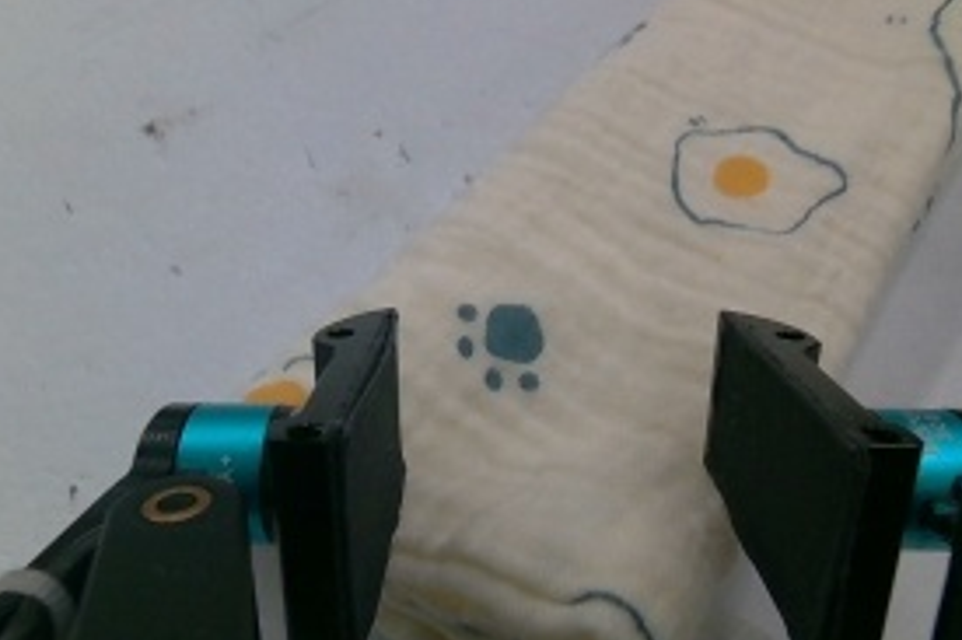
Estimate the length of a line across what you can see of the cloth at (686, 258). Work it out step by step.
Physical span ≈ 7.0 cm
Endpoints: (507, 157), (848, 349)
Span in pixels = √((848 − 507)² + (349 − 157)²) = 391 px
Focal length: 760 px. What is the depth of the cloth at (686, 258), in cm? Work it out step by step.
Depth = focal length × physical span / span in pixels = 760 × 7.0 / 391 = 13.6 cm
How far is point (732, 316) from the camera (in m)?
0.097
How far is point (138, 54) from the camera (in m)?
0.193
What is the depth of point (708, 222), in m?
0.138
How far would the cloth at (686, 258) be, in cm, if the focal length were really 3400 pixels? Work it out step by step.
Depth = focal length × physical span / span in pixels = 3400 × 7.0 / 391 = 60.9 cm
